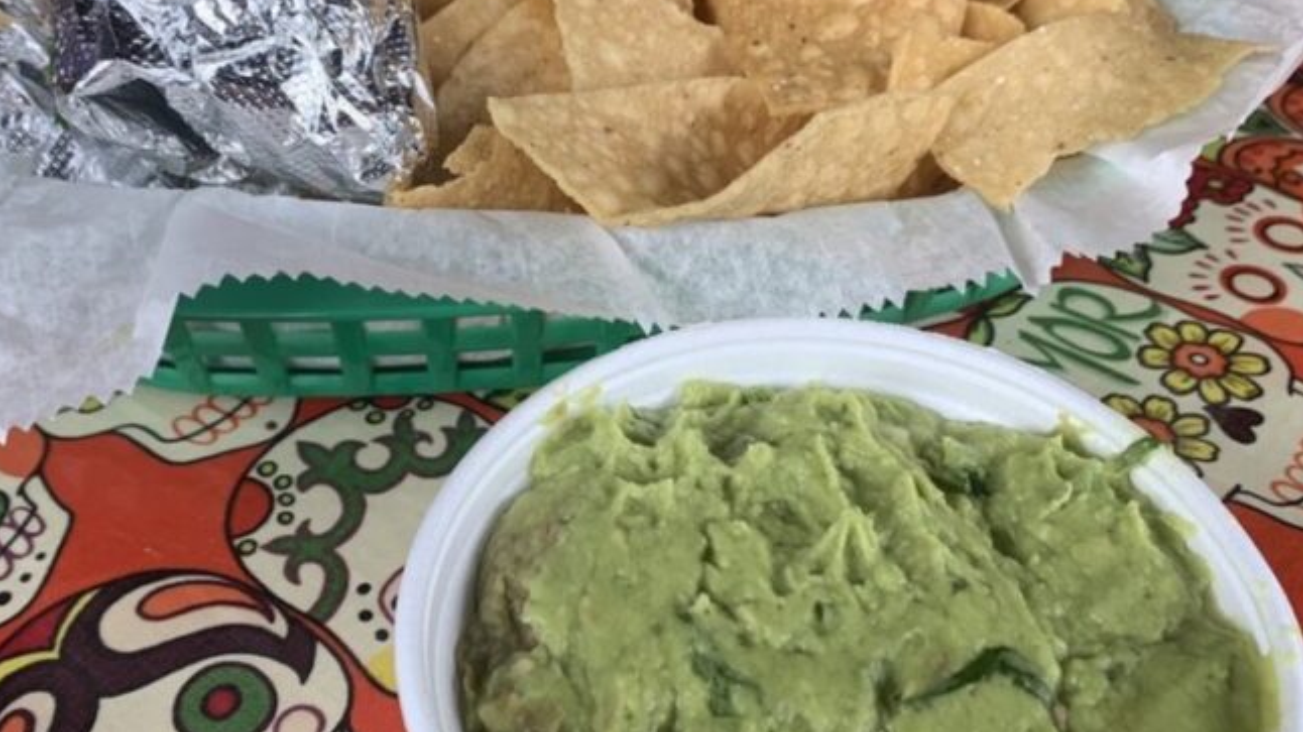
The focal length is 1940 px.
distance between the wax paper liner at <113, 269> and the tortilla chip at <1070, 95>: 8.5 inches
the wax paper liner distance from lens: 15.4 inches
